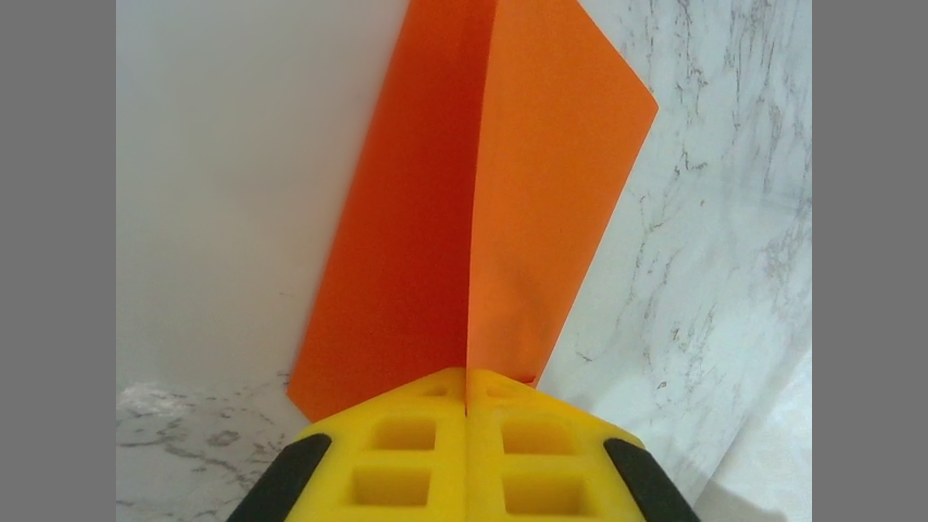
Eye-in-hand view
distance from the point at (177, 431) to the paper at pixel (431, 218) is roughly 6.7 centimeters
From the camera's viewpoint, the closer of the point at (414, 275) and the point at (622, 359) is the point at (414, 275).
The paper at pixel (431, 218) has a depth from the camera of 9.7 centimeters.
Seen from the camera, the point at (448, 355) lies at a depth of 11.2 centimeters.
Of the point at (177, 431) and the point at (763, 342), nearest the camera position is the point at (177, 431).
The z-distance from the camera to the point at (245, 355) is 8.5 centimeters.
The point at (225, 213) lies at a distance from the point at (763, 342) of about 52.2 centimeters.
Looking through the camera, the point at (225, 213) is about 7.3 centimeters away.
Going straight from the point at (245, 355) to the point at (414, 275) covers 3.9 centimeters.
